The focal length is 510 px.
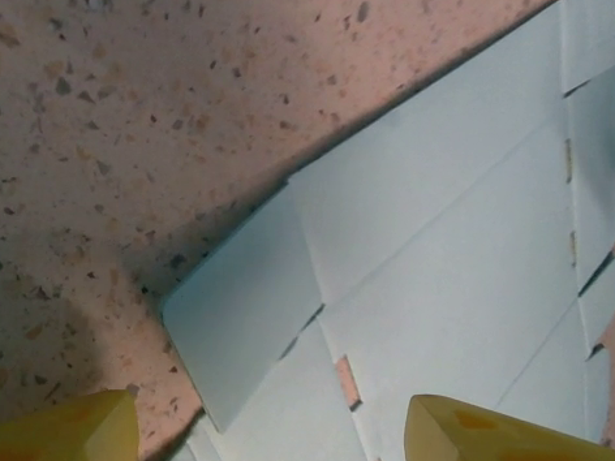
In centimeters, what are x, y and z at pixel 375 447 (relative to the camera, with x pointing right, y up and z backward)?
(2.2, -7.0, -16.4)

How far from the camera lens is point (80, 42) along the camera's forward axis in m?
0.08

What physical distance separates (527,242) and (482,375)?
2.22 inches

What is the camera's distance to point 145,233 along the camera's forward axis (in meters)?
0.10

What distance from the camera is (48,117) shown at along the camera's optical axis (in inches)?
3.24

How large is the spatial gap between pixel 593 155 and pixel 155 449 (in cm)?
23.0

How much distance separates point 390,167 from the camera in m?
0.14

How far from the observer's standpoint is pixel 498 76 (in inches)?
6.95

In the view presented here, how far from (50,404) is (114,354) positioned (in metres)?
0.01

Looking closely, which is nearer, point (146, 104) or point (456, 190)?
point (146, 104)

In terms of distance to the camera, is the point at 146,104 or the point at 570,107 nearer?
the point at 146,104

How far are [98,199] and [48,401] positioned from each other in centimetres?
3.9

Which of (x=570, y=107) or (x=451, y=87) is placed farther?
(x=570, y=107)

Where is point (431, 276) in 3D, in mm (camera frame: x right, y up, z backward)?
(40, -15, -170)

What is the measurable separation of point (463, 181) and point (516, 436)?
11.1 centimetres

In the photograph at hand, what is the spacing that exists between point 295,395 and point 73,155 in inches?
3.30

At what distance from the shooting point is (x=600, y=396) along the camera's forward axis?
1.029 ft

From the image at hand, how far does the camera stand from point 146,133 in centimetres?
9.5

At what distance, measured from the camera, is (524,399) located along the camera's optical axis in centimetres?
23.9

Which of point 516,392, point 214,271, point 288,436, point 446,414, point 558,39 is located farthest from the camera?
point 516,392

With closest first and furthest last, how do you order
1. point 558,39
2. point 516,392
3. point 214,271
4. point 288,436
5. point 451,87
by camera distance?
point 214,271 → point 288,436 → point 451,87 → point 558,39 → point 516,392

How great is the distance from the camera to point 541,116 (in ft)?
0.67

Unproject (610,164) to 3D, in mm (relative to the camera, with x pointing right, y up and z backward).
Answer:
(149, 33, -262)
